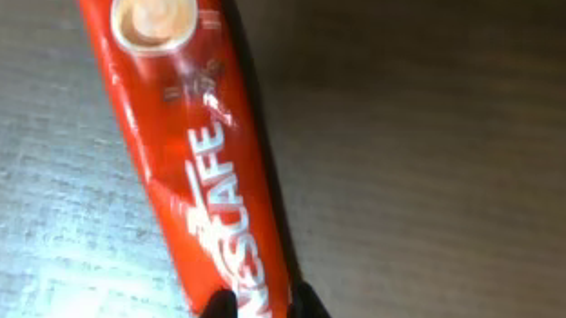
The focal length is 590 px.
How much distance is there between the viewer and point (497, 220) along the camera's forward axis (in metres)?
0.148

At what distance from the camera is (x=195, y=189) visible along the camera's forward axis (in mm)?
130

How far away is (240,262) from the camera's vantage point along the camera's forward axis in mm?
134

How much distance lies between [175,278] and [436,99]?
7.7 centimetres

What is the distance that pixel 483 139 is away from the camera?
143 mm

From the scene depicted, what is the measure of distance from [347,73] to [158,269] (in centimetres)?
6.6

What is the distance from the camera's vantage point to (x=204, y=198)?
0.131 m

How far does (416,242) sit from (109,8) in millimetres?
91

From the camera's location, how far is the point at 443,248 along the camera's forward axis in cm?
14.9

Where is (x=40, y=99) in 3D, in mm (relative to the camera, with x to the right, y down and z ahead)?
(-57, -14, 135)

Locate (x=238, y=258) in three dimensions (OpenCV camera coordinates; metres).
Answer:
(-0.010, 0.022, 0.134)

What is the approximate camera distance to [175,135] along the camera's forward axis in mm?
127

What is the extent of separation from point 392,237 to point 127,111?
7.0cm

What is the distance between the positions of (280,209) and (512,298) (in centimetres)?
6.3

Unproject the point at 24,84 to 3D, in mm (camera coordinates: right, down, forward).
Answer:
(-61, -17, 134)

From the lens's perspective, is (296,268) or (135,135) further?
(296,268)

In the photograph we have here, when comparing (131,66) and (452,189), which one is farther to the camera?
(452,189)

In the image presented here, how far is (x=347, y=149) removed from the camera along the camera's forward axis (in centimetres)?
14.2

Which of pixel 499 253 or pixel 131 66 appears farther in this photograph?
pixel 499 253

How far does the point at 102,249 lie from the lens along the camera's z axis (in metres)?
0.144

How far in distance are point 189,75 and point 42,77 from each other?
3.7 cm
